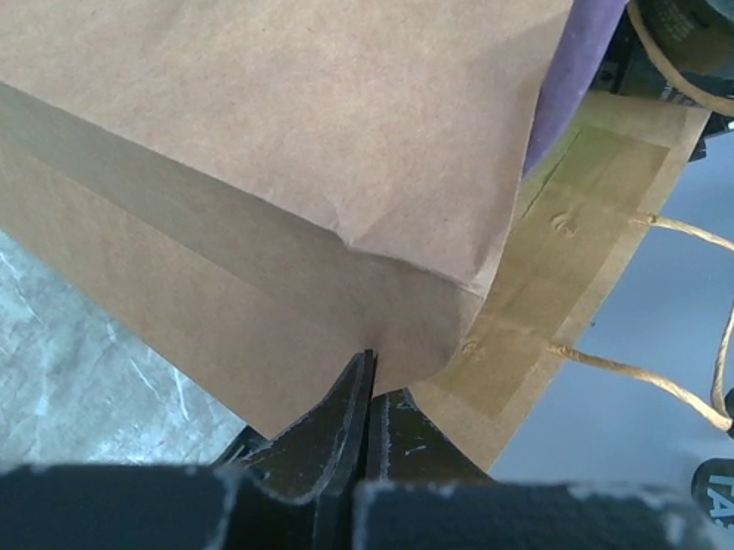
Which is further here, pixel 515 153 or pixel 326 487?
pixel 515 153

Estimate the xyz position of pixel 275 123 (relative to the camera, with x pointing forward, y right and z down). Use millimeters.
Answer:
(126, -19, -32)

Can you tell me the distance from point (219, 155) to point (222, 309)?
4.9cm

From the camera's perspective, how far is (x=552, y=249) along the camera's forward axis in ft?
0.767

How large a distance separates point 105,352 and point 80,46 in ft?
0.732

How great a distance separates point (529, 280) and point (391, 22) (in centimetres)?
12.7

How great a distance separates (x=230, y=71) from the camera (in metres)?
0.136

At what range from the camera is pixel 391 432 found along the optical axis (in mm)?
93

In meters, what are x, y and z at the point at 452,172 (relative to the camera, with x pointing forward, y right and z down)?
(0.113, 0.017, -0.020)

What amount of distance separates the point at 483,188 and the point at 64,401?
29.7cm

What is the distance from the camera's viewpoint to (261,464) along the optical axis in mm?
80

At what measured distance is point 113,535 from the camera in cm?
3.2

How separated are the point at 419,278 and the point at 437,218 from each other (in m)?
0.012

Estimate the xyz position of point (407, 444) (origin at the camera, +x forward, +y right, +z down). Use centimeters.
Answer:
(8.8, 0.6, 2.6)

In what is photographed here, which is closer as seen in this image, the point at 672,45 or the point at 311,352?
the point at 311,352

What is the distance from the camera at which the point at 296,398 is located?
15.9 cm

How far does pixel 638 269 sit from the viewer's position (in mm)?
563

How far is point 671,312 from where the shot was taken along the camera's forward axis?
58.2 centimetres

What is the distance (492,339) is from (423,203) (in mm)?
117

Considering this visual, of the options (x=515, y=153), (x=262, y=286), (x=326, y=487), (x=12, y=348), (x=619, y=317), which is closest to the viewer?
(x=326, y=487)

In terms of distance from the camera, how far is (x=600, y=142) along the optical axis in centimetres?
24.8

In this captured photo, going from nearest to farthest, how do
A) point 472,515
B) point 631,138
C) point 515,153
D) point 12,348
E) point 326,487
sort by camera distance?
point 472,515 → point 326,487 → point 515,153 → point 631,138 → point 12,348
